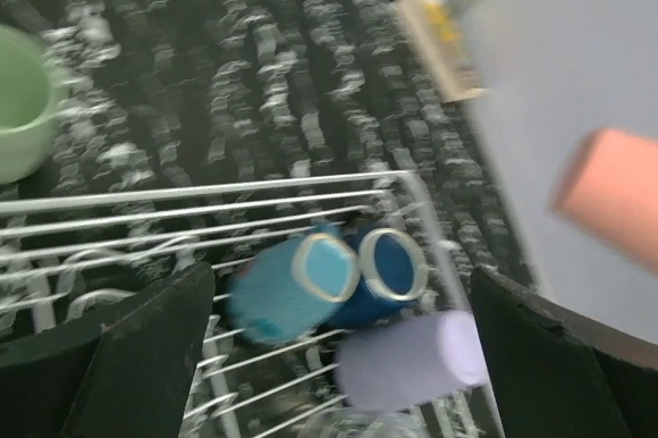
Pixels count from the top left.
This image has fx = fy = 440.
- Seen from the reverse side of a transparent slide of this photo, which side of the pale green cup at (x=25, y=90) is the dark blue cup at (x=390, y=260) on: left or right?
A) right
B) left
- B
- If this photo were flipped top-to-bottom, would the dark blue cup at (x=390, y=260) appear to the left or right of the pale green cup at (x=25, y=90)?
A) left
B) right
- B
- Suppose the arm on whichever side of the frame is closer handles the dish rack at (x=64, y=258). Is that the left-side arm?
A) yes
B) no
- A
